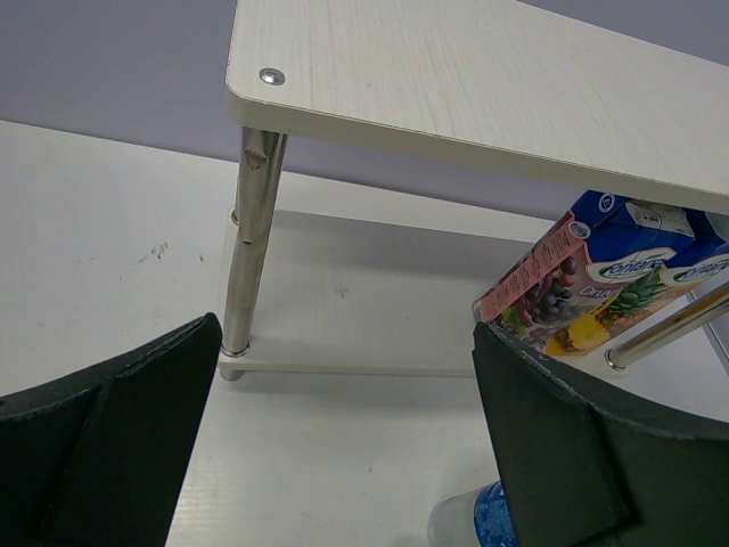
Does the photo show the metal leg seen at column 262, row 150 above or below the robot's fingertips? Above
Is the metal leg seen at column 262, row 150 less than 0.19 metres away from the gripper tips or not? Yep
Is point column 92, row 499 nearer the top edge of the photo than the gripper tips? Nope
